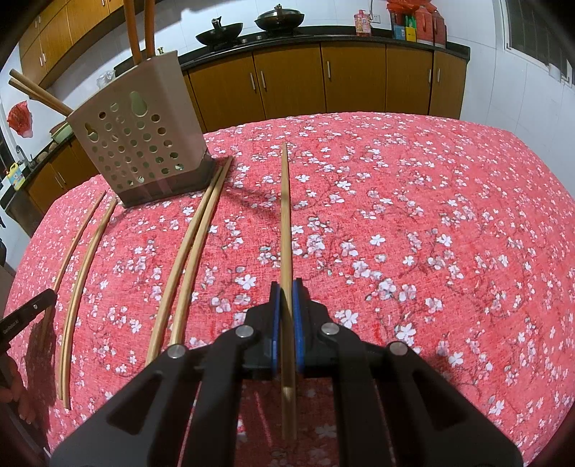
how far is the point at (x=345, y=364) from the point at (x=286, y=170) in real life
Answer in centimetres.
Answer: 18.2 centimeters
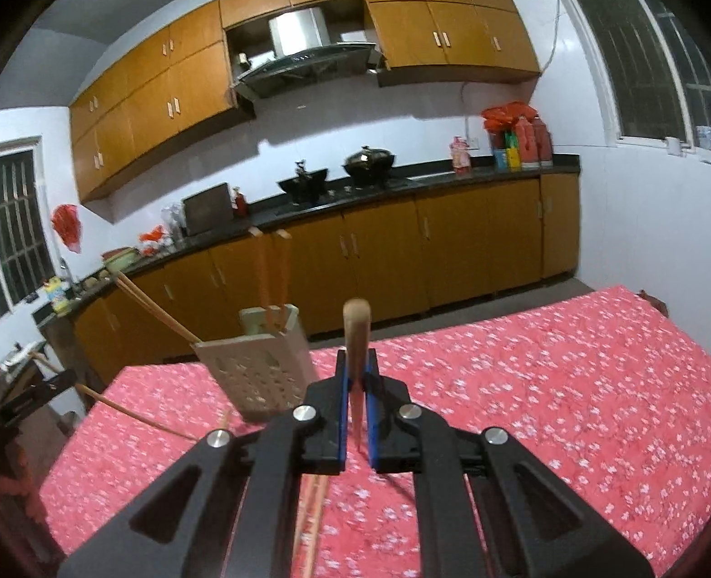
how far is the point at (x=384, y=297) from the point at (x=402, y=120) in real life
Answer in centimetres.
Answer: 122.2 centimeters
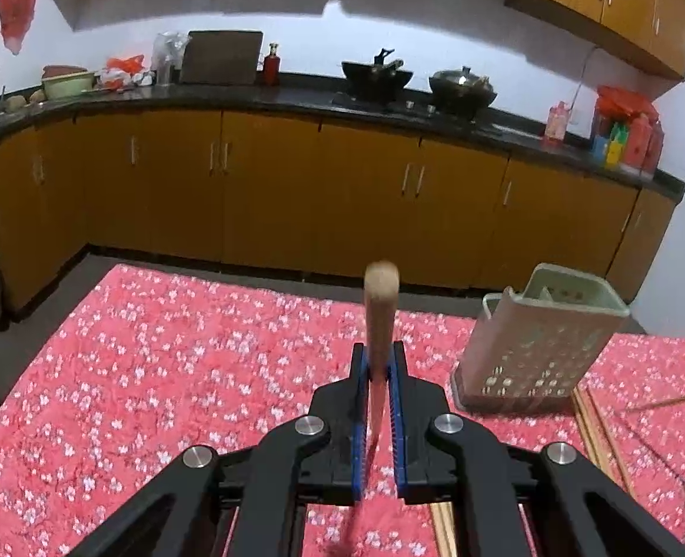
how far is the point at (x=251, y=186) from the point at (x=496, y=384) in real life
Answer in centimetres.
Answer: 125.5 centimeters
